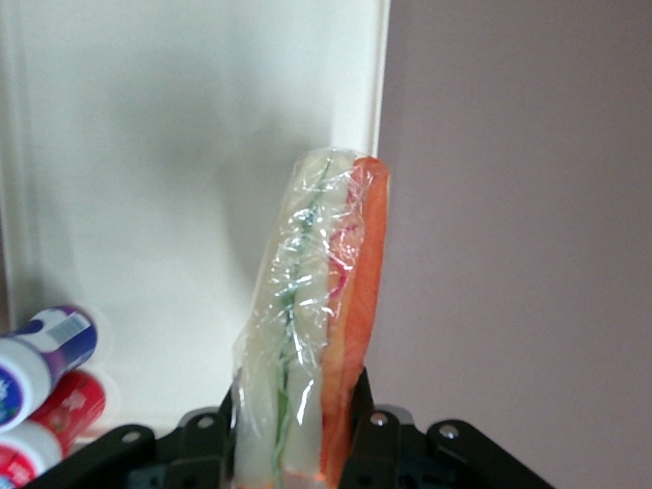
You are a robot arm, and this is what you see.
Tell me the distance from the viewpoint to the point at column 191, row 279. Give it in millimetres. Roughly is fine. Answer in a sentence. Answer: The camera sees the point at column 191, row 279 at a depth of 314 mm.
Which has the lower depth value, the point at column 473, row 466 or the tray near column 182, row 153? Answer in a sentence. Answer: Of the point at column 473, row 466 and the tray near column 182, row 153, nearest the camera position is the point at column 473, row 466.
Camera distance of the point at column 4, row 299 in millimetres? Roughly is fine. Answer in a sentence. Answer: Measured from the camera, the point at column 4, row 299 is 308 mm away.
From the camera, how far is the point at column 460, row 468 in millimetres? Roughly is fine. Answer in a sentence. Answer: The camera depth at the point at column 460, row 468 is 90 mm.
